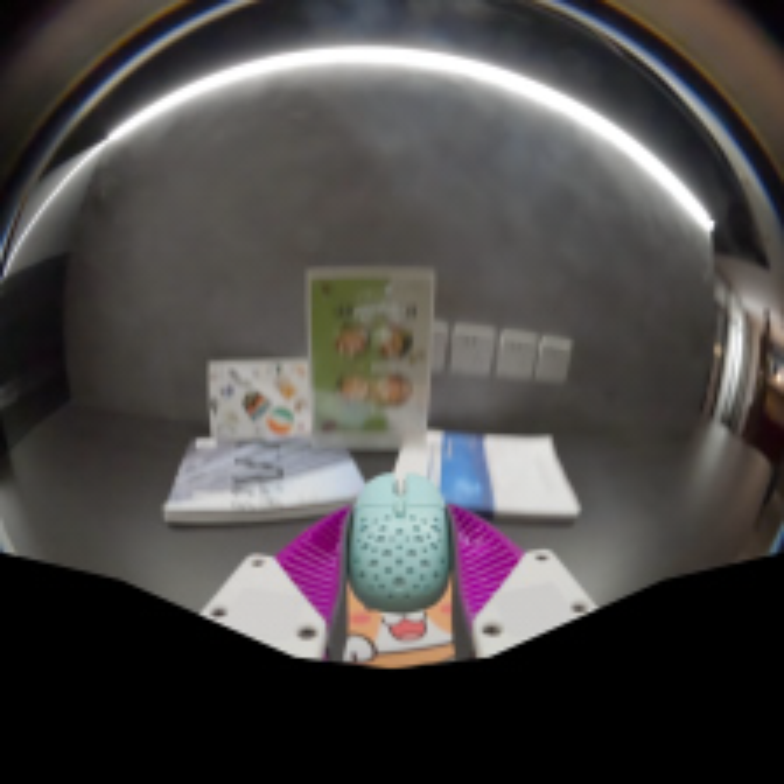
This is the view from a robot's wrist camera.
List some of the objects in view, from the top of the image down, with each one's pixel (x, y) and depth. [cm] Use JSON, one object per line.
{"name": "green menu sign", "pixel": [369, 330], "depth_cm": 50.5}
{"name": "white wall socket", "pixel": [439, 334], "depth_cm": 59.5}
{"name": "white wall socket", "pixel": [470, 344], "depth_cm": 60.3}
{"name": "white wall socket", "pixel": [516, 351], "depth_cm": 61.3}
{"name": "white wall socket", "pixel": [554, 351], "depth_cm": 61.8}
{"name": "white patterned card", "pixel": [250, 400], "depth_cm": 55.0}
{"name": "white and blue book", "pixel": [484, 474], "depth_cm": 47.3}
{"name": "white and blue book", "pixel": [215, 481], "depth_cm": 39.4}

